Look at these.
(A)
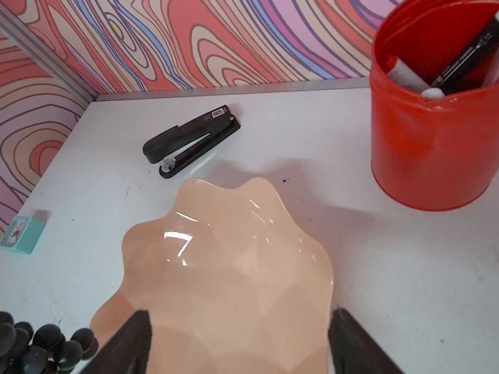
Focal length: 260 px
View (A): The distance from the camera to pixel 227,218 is 32 cm.
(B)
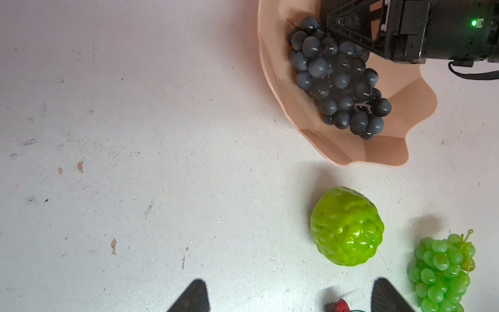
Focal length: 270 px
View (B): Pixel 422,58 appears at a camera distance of 23 cm.
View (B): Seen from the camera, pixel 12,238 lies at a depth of 22 cm.
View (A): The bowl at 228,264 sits 32 cm from the camera.
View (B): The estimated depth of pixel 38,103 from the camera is 22 cm.
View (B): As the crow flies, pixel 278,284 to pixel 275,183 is 10 cm.
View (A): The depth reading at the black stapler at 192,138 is 40 cm.
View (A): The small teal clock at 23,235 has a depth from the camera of 47 cm.
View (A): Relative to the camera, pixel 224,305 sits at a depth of 30 cm.
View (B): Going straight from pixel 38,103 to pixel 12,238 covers 9 cm.
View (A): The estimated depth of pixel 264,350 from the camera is 26 cm.
